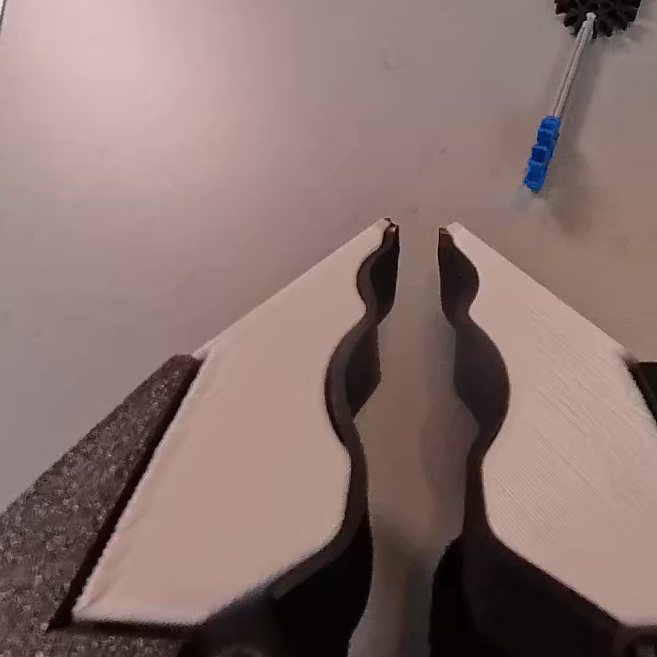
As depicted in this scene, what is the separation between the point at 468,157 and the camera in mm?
173

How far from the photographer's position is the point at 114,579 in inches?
2.84

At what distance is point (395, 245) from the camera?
0.453 ft

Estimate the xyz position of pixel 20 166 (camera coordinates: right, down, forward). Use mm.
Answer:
(-82, -46, 202)

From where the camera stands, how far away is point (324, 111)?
0.186 meters

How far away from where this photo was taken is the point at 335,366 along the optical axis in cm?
9.6

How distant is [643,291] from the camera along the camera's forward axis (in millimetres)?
152

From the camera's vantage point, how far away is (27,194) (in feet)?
0.652

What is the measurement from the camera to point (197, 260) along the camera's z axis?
0.182 m

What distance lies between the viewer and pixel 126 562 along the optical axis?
0.242ft
